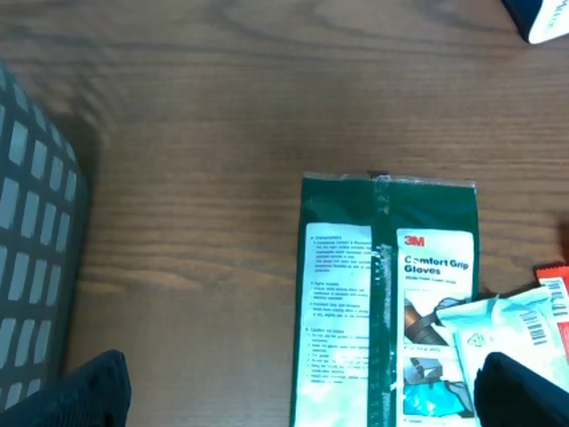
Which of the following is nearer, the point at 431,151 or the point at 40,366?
the point at 40,366

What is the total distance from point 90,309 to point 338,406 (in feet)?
0.66

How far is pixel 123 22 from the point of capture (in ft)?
1.36

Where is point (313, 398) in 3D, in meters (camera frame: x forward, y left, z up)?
(0.303, -0.021, -0.131)

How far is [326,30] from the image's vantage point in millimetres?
401

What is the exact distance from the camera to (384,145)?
36.5 cm

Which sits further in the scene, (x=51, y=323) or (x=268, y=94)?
(x=268, y=94)

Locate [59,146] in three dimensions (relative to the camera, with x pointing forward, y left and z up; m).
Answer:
(0.301, 0.153, 0.045)

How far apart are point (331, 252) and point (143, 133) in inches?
7.54

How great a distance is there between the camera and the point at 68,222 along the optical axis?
31.1cm

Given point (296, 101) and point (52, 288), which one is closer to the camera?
point (52, 288)

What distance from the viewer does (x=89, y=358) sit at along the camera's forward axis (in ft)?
1.08

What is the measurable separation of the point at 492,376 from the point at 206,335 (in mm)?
269

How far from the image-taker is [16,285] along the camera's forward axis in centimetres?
24.7

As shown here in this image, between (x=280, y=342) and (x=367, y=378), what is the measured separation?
0.224 ft

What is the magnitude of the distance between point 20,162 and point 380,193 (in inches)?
9.72

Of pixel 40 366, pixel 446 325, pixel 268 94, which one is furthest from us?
pixel 268 94

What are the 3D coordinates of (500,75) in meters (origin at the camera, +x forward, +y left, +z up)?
(0.378, -0.190, 0.122)

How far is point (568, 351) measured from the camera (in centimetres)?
29.6

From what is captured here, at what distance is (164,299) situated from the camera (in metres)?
0.34

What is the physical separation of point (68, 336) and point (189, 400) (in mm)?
106

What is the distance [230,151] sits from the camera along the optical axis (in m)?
0.37

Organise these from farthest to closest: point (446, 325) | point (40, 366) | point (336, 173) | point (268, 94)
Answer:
point (268, 94)
point (336, 173)
point (446, 325)
point (40, 366)
